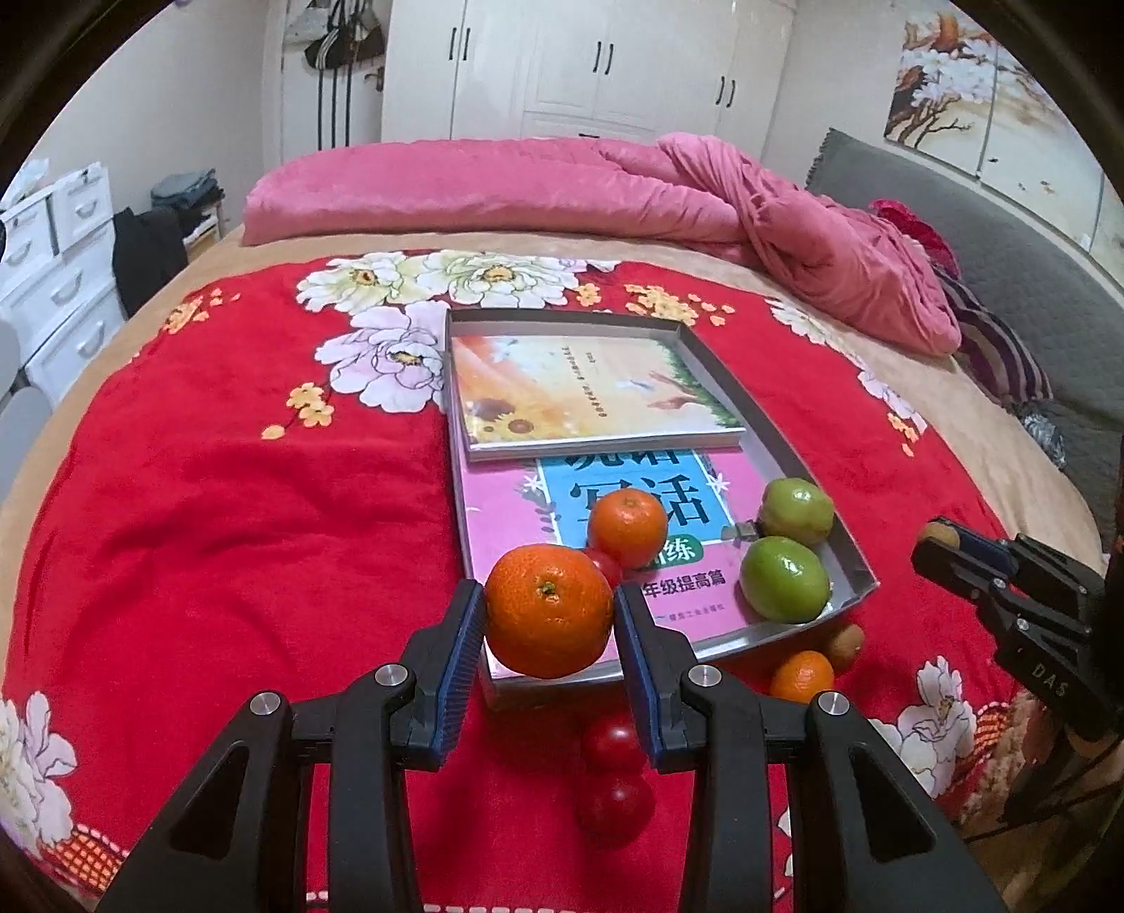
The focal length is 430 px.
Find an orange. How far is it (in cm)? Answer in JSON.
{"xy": [548, 597], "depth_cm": 10.7}
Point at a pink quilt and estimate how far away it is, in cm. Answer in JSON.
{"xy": [693, 192], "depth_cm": 66.7}
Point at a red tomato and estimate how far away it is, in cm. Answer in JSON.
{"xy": [615, 803], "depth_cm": 13.1}
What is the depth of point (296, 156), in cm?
202.9
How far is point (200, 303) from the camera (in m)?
0.34
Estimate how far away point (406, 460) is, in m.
0.24
